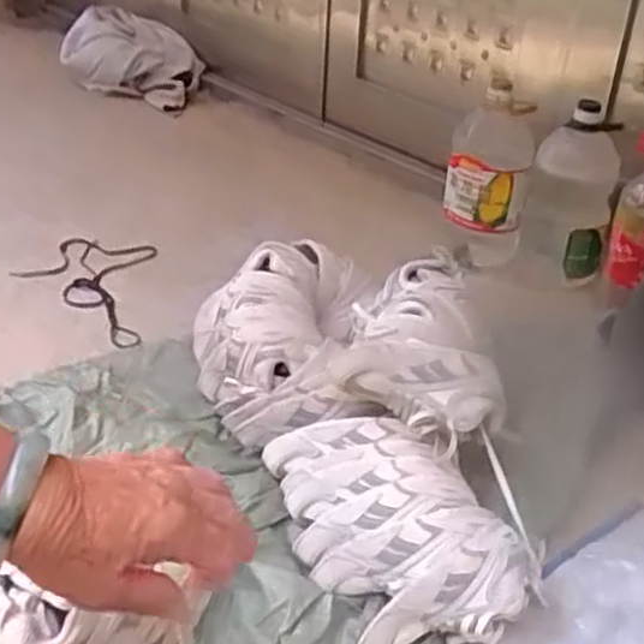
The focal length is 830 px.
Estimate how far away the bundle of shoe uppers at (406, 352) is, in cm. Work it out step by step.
Endpoints: (390, 273), (452, 455)
Physical size ≈ 24.4 cm
Apparent size = √((452 − 390)² + (455 − 273)²) = 192 px
Depth = focal length × physical size / apparent size = 830 × 24.4 / 192 = 105.5 cm
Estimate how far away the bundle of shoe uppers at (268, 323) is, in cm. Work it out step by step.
Endpoints: (336, 256), (203, 395)
Physical size ≈ 27.5 cm
Apparent size = √((336 − 203)² + (395 − 256)²) = 192 px
Depth = focal length × physical size / apparent size = 830 × 27.5 / 192 = 118.9 cm
